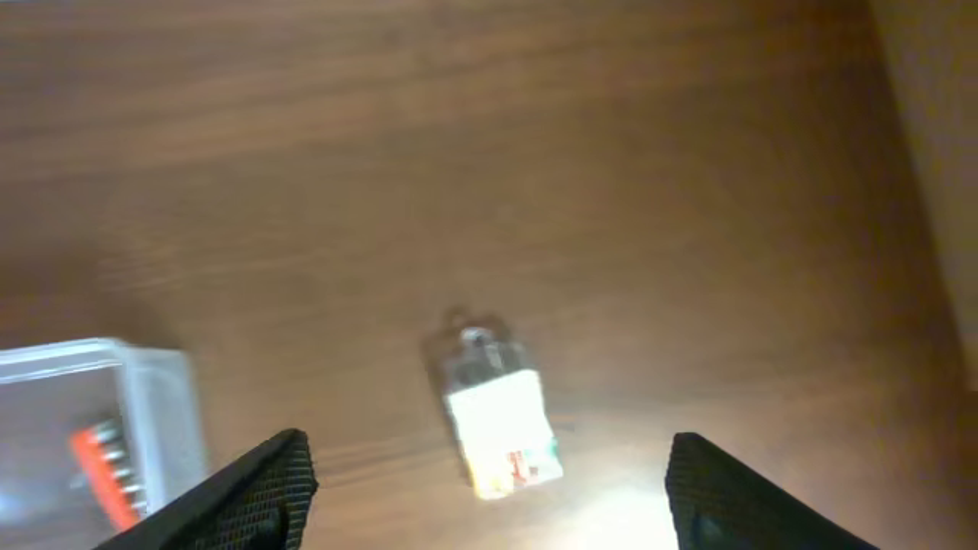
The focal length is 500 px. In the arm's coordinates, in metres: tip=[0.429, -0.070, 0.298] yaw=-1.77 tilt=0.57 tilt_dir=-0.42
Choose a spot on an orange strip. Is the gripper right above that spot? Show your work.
Orange strip: pixel (86, 448)
Going straight down, the gripper lands at: (433, 366)
Gap right in the image ≈ -0.251 m
Gap up in the image ≈ -0.058 m
Image right, in the arm's axes = (cos(yaw), sin(yaw)) = (cos(-1.77), sin(-1.77)) = (-0.198, -0.980)
Image up, in the arm's axes = (-sin(yaw), cos(yaw)) = (0.980, -0.198)
Move = gap right × image right + gap up × image up = -0.251 × (-0.198, -0.980) + (-0.058) × (0.980, -0.198) = (-0.007, 0.257) m
Target = tip + move = (0.429, -0.070) + (-0.007, 0.257) = (0.422, 0.187) m
Distance to move = √((-0.007)² + 0.257²) = 0.257 m
Lined up (within 0.02 m)? 0.257 ≥ 0.02, so no
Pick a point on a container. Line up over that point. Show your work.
Container: pixel (80, 382)
Going straight down, the gripper lands at: (433, 366)
Gap right in the image ≈ -0.260 m
Gap up in the image ≈ -0.012 m
Image right, in the arm's axes = (cos(yaw), sin(yaw)) = (cos(-1.77), sin(-1.77)) = (-0.198, -0.980)
Image up, in the arm's axes = (-sin(yaw), cos(yaw)) = (0.980, -0.198)
Move = gap right × image right + gap up × image up = -0.260 × (-0.198, -0.980) + (-0.012) × (0.980, -0.198) = (0.040, 0.257) m
Target = tip + move = (0.429, -0.070) + (0.040, 0.257) = (0.469, 0.187) m
Distance to move = √(0.040² + 0.257²) = 0.260 m
Already lined up (within 0.02 m)? 0.260 ≥ 0.02, so no
